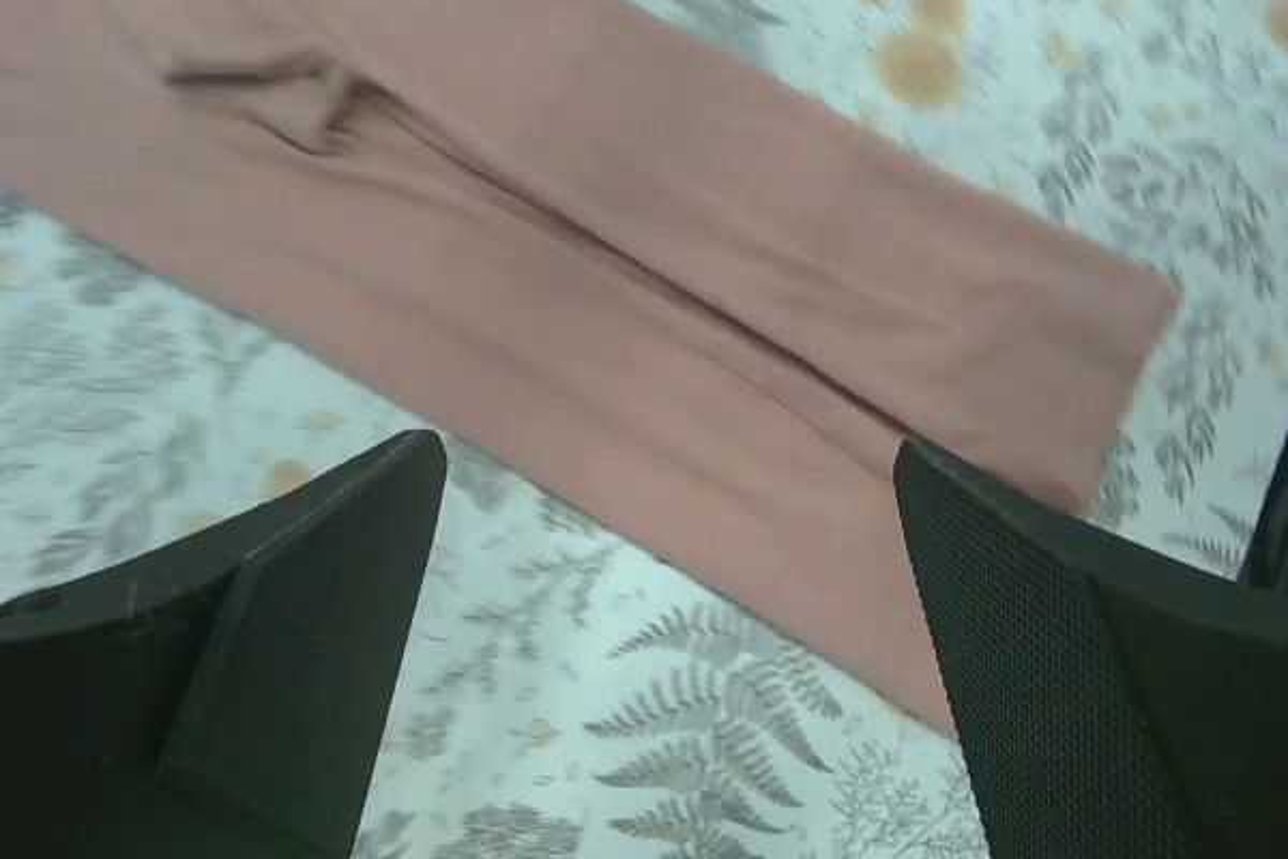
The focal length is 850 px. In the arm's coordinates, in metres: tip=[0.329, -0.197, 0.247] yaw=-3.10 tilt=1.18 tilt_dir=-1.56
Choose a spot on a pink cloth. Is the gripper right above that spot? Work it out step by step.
Pink cloth: pixel (293, 84)
Going straight down, the gripper lands at: (630, 544)
Offset right in the image ≈ -0.166 m
Offset up in the image ≈ 0.213 m
Image right, in the arm's axes = (cos(yaw), sin(yaw)) = (cos(-3.10), sin(-3.10)) = (-0.999, -0.042)
Image up, in the arm's axes = (-sin(yaw), cos(yaw)) = (0.042, -0.999)
Move = offset right × image right + offset up × image up = -0.166 × (-0.999, -0.042) + 0.213 × (0.042, -0.999) = (0.175, -0.206) m
New position = tip + move = (0.329, -0.197) + (0.175, -0.206) = (0.504, -0.403) m
Length of the move = √(0.175² + (-0.206)²) = 0.270 m
Lined up (within 0.02 m)? 0.270 ≥ 0.02, so no
